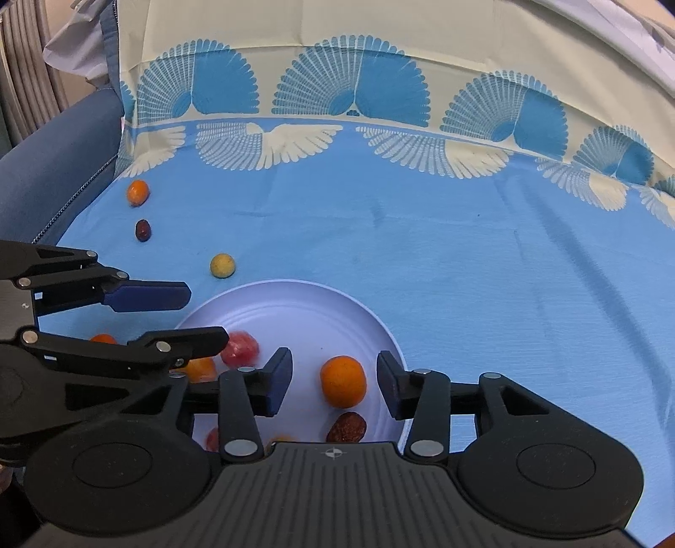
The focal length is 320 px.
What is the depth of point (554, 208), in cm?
38.4
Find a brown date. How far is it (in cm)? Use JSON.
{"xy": [348, 427], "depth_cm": 20.1}
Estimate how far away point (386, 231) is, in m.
0.358
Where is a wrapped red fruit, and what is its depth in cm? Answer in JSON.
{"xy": [240, 355], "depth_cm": 22.8}
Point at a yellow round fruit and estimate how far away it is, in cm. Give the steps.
Position in the image: (222, 266)
Edges: (222, 279), (223, 252)
Apparent size = √((223 - 222)² + (279 - 252)²) = 27 px
Actual size ≈ 2.8 cm
Distance from the camera = focal length × actual size / apparent size = 320 × 2.8 / 27 = 33.2 cm
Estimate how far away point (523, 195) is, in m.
0.403
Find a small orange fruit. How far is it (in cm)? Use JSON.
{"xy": [138, 192], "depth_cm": 40.0}
